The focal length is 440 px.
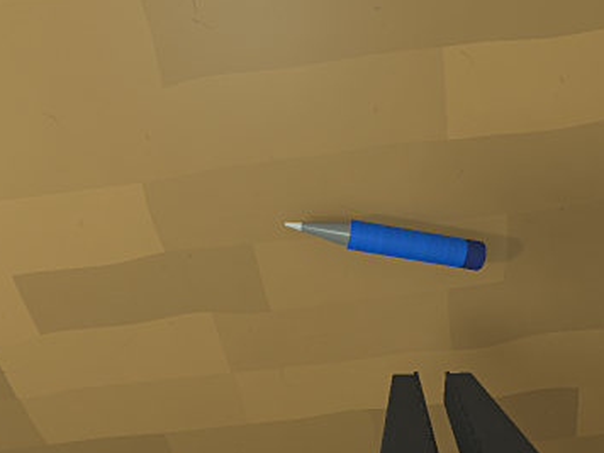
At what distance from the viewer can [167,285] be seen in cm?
27.7

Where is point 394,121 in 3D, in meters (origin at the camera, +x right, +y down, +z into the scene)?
(0.049, -0.055, 0.232)

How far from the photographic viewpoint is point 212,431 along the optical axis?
1.020 feet

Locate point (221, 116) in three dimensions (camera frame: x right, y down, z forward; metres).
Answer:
(-0.040, -0.056, 0.242)

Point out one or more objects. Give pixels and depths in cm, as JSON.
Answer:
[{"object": "marker", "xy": [399, 243], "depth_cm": 23.5}]

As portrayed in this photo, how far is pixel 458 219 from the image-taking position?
244 millimetres

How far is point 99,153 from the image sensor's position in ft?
0.838

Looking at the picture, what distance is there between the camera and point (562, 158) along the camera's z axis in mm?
227

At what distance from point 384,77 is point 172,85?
107 millimetres

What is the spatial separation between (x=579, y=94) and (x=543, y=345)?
0.498 ft

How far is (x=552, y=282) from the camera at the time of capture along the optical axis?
0.249 meters

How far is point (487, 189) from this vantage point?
0.237 meters

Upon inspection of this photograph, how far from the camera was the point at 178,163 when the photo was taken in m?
0.252

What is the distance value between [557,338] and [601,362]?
0.122ft
